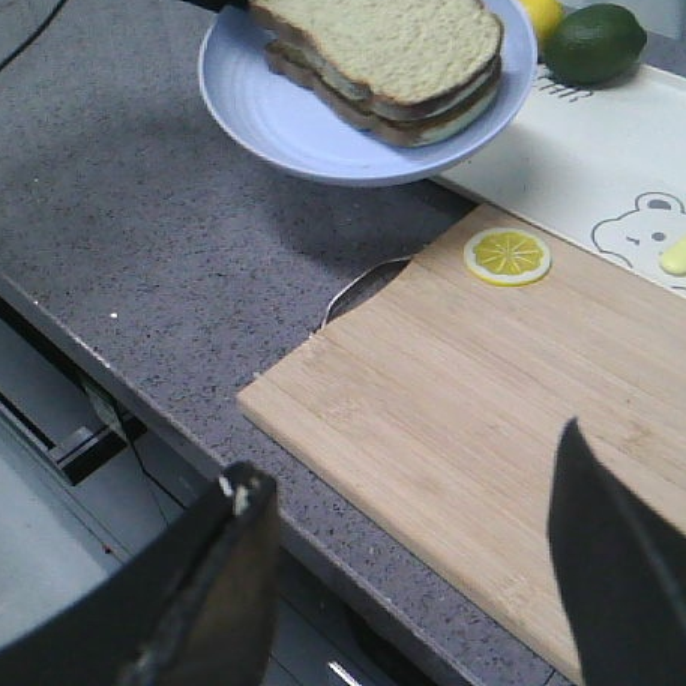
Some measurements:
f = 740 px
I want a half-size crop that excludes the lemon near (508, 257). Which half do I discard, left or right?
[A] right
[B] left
A
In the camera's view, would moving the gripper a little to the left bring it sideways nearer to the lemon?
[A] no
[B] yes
A
